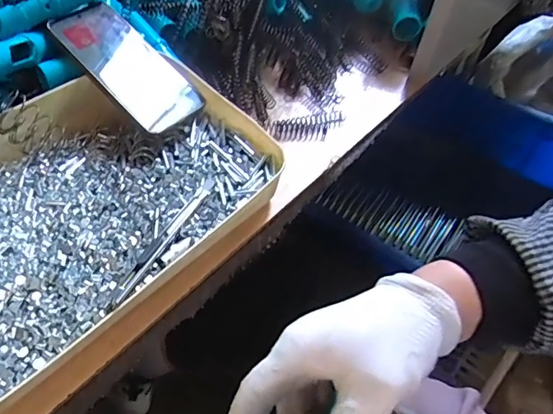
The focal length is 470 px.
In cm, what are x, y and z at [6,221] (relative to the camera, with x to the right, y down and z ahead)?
(-23.1, 1.3, 36.5)

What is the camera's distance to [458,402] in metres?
0.506

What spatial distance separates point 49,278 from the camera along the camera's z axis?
1.054 feet

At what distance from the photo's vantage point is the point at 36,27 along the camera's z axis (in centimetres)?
42.6

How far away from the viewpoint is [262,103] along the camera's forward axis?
0.520 m

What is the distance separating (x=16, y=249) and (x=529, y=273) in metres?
0.357

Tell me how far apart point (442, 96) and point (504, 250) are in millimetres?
510

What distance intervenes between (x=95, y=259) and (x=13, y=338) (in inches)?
3.14

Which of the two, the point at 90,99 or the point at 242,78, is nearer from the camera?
the point at 90,99

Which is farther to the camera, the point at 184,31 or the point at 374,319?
the point at 184,31

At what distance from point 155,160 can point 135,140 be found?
4.1 cm

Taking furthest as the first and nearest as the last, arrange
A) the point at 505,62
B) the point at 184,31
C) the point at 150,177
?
the point at 505,62 > the point at 184,31 > the point at 150,177

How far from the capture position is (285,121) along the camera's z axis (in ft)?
1.640

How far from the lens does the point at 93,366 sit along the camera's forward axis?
0.333 m

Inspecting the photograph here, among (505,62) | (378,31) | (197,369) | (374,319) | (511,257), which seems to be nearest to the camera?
(374,319)

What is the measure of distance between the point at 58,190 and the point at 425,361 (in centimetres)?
31.3

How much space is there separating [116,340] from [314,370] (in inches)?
6.32

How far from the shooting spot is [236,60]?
52.2 centimetres

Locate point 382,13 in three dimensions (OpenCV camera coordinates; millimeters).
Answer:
(120, -230, 584)

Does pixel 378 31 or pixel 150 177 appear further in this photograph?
pixel 378 31

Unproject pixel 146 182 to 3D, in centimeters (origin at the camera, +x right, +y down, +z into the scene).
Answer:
(-11.9, -2.2, 40.5)

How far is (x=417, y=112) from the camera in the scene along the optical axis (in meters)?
0.845

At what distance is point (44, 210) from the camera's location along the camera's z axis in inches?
14.59
